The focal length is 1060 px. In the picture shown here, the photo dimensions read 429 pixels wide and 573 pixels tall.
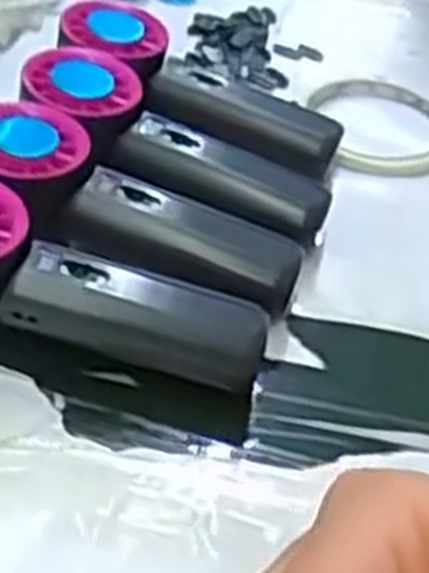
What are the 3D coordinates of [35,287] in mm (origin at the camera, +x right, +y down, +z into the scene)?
(-72, 1, 426)

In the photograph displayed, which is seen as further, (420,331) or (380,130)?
(380,130)

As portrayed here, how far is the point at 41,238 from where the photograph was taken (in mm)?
441

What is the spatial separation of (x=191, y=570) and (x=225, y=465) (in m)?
0.041

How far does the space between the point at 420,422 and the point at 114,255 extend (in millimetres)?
142

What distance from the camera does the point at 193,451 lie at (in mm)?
406

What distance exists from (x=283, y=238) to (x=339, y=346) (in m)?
0.058

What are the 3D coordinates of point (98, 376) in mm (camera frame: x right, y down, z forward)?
(-45, 35, 415)

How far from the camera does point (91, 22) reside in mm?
542

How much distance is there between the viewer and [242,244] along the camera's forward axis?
478mm

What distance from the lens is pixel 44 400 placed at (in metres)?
0.407

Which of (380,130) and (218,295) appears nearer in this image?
(218,295)

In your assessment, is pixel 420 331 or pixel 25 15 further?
pixel 25 15

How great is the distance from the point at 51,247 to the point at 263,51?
0.264 m

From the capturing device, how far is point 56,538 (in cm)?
38.5

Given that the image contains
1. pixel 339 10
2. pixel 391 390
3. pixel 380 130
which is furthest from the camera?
pixel 339 10

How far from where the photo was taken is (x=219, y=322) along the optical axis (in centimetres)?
44.8

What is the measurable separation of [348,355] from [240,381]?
0.054 m

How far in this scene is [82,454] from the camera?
400mm

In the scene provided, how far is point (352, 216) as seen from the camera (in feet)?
1.731

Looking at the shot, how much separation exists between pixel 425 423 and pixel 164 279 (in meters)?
0.120

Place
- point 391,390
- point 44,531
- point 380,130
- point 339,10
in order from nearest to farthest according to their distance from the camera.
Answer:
point 44,531
point 391,390
point 380,130
point 339,10

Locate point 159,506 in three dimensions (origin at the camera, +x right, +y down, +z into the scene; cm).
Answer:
(-2.0, 8.0, 39.2)
